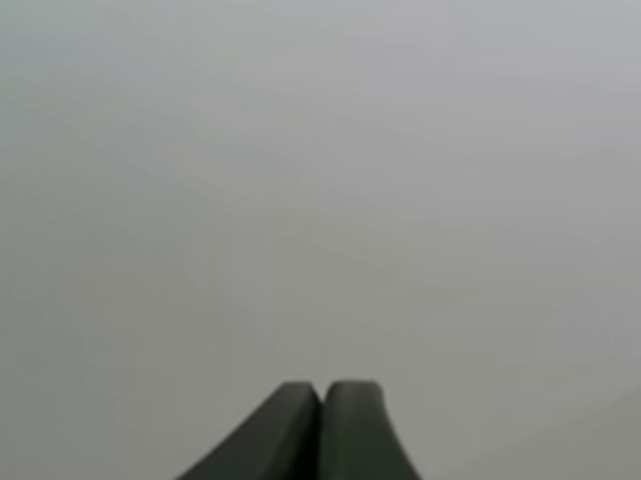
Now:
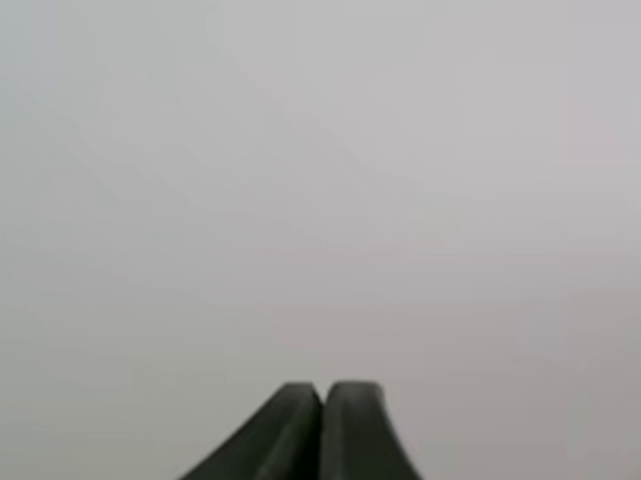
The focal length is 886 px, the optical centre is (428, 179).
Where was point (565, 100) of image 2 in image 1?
out of view
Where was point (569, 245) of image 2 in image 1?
out of view
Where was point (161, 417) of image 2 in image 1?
[61, 177]
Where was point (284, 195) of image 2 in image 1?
out of view
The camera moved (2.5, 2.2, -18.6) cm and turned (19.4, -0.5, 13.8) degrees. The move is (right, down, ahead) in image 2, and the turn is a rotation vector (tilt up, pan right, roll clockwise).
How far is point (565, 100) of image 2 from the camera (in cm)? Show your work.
Match in image 1: out of view, so can't triangulate
Depth by eye ~ 62.1 cm
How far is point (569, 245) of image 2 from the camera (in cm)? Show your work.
Match in image 1: out of view, so can't triangulate
Depth by eye ~ 60.2 cm
